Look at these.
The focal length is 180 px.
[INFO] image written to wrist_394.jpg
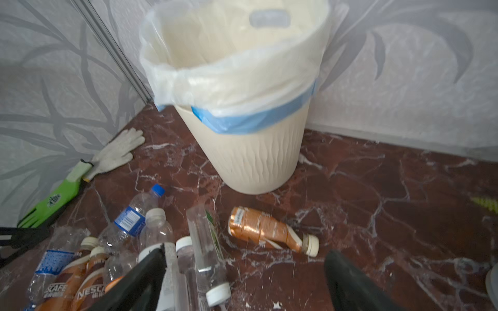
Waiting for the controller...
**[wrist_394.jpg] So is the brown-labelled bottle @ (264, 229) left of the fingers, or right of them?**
Right

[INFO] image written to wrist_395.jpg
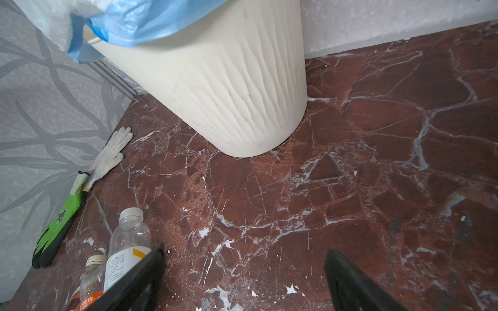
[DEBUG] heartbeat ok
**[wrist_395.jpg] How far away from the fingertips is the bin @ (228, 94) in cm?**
~15.7 cm

